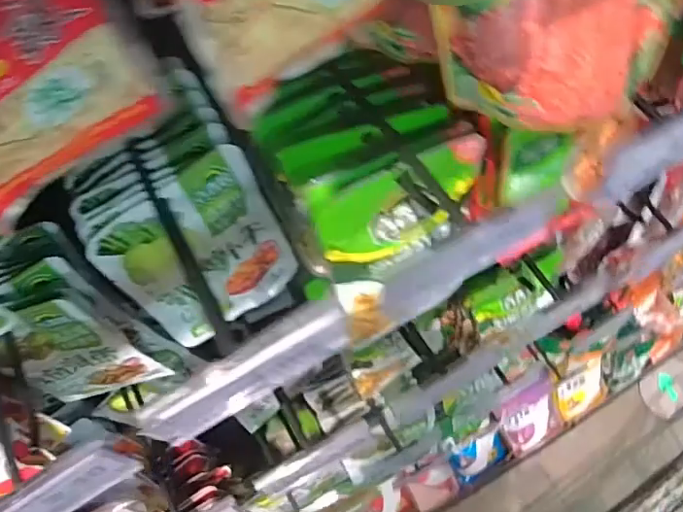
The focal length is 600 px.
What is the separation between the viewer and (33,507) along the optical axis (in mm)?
232

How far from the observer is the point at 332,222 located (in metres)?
0.338

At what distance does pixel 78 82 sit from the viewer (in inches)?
7.67

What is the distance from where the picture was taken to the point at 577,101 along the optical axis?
269mm

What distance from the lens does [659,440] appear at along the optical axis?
1.423 meters

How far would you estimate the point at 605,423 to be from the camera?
4.649 ft

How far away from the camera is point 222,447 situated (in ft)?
2.794

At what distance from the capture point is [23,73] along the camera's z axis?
6.81 inches

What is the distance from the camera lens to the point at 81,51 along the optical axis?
0.184 meters

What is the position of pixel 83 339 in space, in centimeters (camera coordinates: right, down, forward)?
(-16.5, 4.7, 35.5)
